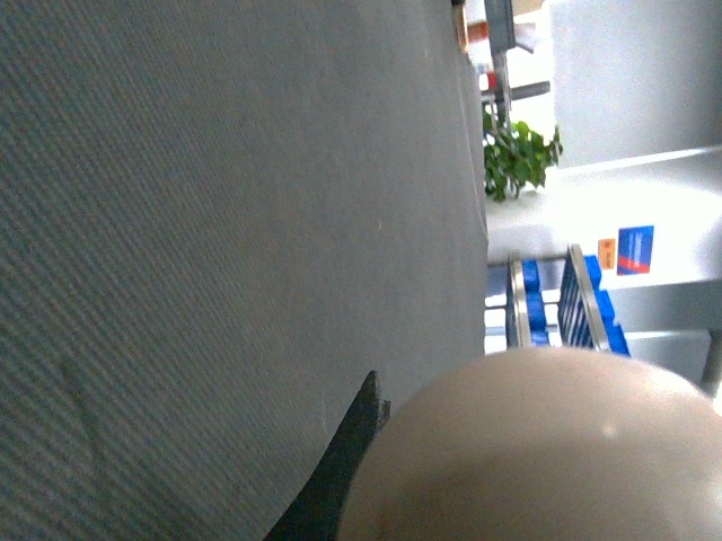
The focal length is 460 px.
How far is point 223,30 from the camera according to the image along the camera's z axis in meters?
0.164

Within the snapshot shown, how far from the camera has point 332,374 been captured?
226mm

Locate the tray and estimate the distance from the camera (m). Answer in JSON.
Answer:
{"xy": [543, 452], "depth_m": 0.066}

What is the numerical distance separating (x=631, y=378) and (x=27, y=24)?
14.0 centimetres

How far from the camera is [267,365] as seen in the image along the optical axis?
17.2cm

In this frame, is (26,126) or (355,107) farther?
(355,107)

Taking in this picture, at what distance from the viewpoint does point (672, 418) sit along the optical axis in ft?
0.221

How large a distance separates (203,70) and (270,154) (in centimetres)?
4.4

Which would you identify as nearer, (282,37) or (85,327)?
(85,327)

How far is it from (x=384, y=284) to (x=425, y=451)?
0.254 metres

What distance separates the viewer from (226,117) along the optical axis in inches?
6.29

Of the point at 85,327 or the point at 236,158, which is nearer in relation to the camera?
the point at 85,327

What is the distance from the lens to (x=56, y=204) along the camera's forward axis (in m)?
0.100

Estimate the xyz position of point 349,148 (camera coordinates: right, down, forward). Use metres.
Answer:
(-0.015, -0.083, 0.284)

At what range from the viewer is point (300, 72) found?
0.225m

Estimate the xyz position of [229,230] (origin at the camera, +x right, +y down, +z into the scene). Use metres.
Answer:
(-0.050, -0.017, 0.157)

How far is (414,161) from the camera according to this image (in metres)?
0.475

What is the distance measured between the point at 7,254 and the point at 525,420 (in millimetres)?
102
